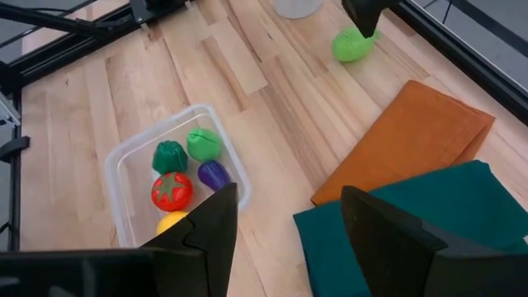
My hand camera: how far up or down to the dark green cloth @ x=457, y=196 from my aim?
[A] 4 in down
[B] 4 in up
A
Given the gripper's current pointing direction, how far ahead of the fingertips is the orange cloth @ x=424, y=137?
[A] 6 in
[B] 9 in
B
need to line the fingers up with the dark green cloth @ x=457, y=196, which way, left or right?
[A] left
[B] right
B
Do we move right or left to line up with the orange cloth @ x=424, y=137?
[A] left
[B] right
B
What's the depth to the dark green cloth @ x=457, y=196?
[A] 12 in
[B] 4 in
[C] 8 in
[D] 6 in
A
How deep is the red tomato @ x=171, y=194 relative to the fingertips, in the gripper's pointing direction?
[A] 8 in
[B] 3 in
[C] 5 in
[D] 14 in
A
whats the distance to the purple eggplant @ x=213, y=176 from the gripper fingers
[A] 10 in
[B] 6 in
A
